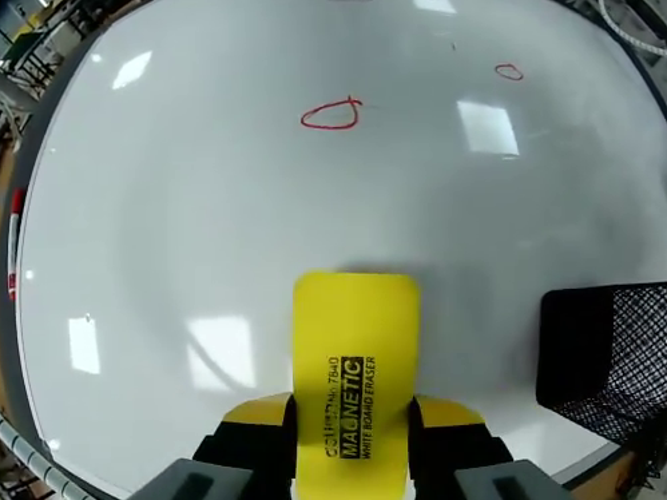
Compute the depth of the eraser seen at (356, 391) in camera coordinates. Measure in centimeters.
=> Around 9.1 cm.
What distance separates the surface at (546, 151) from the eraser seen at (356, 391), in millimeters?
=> Around 193 mm.
